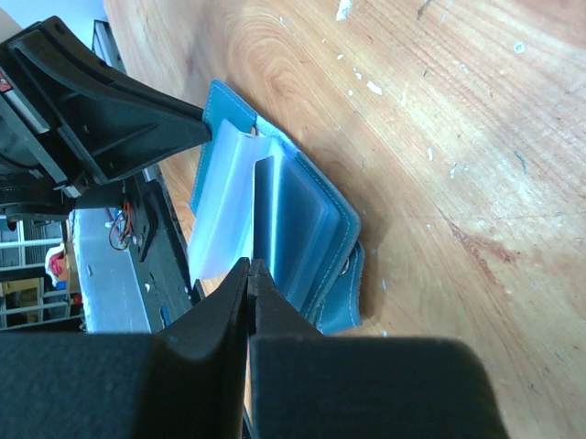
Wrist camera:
* **the spot at (x=4, y=207) z distance from camera:** 0.349 m.
* **the spot at (x=433, y=104) z distance from camera:** 0.140 m.
* **the spot at (x=516, y=148) z distance from camera:** 0.119 m.
* **the spot at (x=569, y=91) z distance from camera:** 0.108 m.
* **the spot at (x=468, y=268) z distance from camera:** 0.133 m.
